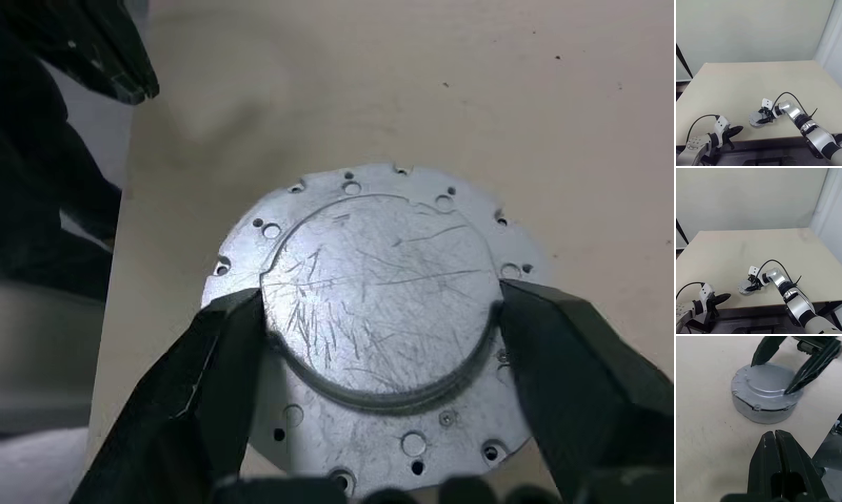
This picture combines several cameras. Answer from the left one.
How do the point at x=126, y=46 and the point at x=456, y=455 compare, which is closer to the camera? the point at x=456, y=455
What's the depth of the lid at x=379, y=305 in this frame? 9.5 centimeters, roughly.
Depth of the point at x=364, y=38 from the viewer? Its depth is about 21.1 centimeters.
For the point at x=330, y=159 and the point at x=268, y=276, whose distance to the camera is larger? Looks like the point at x=330, y=159.
Looking at this photo, what's the depth of the point at x=306, y=364? About 9.0 centimeters from the camera.
